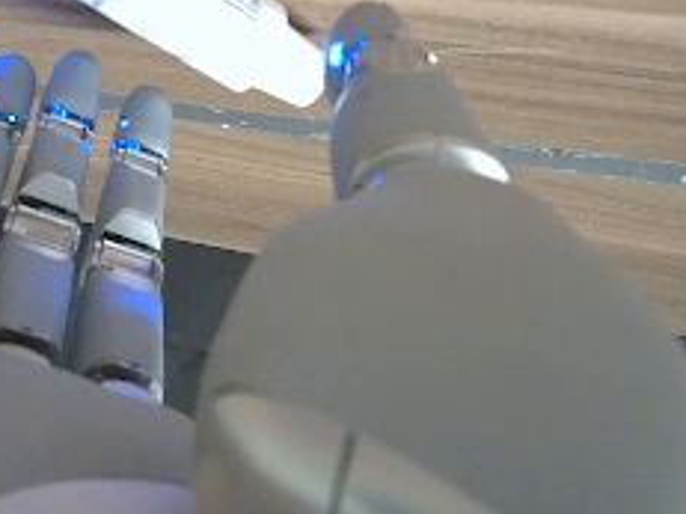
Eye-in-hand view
1. Estimate the camera's range to the point at column 57, row 13.
0.189 metres
2. Do you think the point at column 666, row 176 or the point at column 500, row 111 is closer to the camera?
the point at column 500, row 111
3. I'd like the distance from the camera to the point at column 135, row 37.
0.201 metres
4. What's the difference between how far the point at column 158, row 78 is and how far the point at column 503, row 40 is from the camera?
0.039 metres
